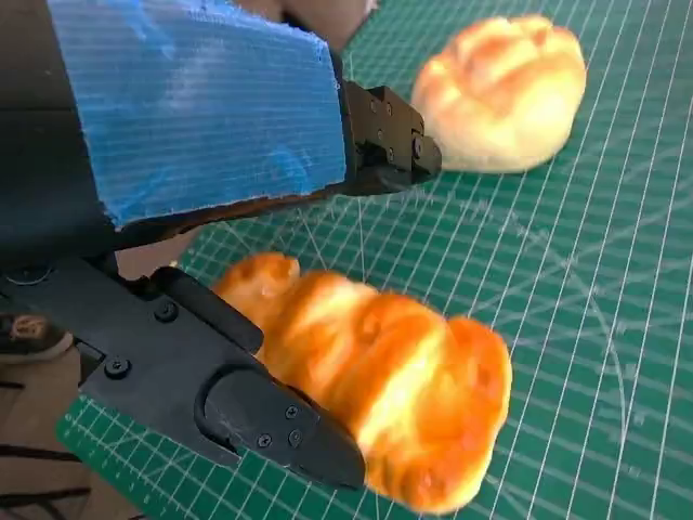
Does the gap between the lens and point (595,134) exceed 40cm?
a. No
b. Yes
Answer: a
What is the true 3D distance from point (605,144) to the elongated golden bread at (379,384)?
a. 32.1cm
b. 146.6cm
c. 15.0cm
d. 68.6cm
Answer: c
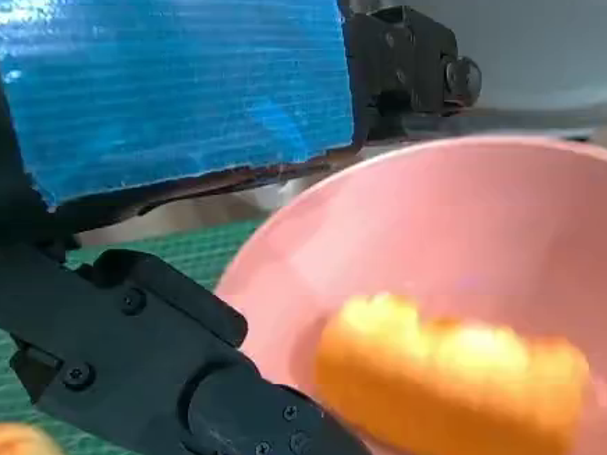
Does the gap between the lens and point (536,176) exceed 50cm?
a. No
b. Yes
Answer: a
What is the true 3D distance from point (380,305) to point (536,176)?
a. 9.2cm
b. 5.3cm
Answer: a
